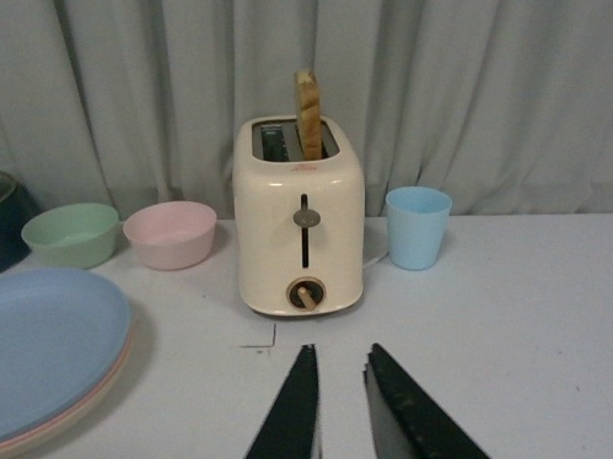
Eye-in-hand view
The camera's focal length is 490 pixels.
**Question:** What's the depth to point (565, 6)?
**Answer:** 57.3 cm

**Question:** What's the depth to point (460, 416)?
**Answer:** 41.1 cm

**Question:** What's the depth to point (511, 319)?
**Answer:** 52.7 cm

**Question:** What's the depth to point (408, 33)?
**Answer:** 59.1 cm

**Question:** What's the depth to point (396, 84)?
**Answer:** 61.9 cm

